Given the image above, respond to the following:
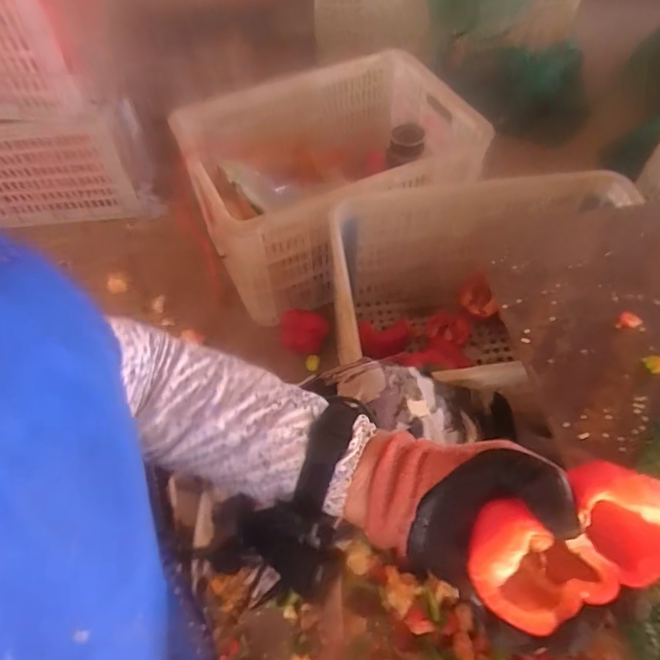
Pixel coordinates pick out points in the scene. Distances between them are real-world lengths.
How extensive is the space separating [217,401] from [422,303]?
70.6 cm

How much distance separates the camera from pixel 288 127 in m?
1.030

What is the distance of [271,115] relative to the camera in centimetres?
99.0

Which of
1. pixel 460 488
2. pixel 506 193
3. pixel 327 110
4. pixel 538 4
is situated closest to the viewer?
pixel 460 488

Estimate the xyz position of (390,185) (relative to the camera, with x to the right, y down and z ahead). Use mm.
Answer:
(107, -259, 842)

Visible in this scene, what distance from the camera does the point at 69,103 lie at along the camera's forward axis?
2.707 feet

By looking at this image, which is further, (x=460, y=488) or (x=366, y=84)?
(x=366, y=84)

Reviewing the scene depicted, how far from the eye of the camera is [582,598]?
25.1 cm

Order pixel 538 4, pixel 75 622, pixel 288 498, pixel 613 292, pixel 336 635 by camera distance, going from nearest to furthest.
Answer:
pixel 75 622 → pixel 288 498 → pixel 336 635 → pixel 613 292 → pixel 538 4

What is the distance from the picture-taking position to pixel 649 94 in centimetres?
133.0

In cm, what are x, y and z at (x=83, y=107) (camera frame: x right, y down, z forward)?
(-42.8, -38.9, 83.2)

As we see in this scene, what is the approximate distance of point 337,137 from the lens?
1.099 m

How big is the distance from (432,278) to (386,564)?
1.894ft

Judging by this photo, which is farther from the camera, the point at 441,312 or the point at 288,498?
the point at 441,312

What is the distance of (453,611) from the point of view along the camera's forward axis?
1.707ft

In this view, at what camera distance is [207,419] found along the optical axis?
1.057ft

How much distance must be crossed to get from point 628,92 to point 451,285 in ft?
3.103

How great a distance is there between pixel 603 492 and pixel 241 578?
0.333 metres

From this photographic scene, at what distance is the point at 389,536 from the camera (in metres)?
0.306

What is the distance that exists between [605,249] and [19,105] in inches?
37.92

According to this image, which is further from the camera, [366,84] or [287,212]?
[366,84]

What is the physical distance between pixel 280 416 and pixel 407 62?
1012mm

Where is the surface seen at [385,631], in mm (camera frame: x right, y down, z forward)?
(57, 308, 509)
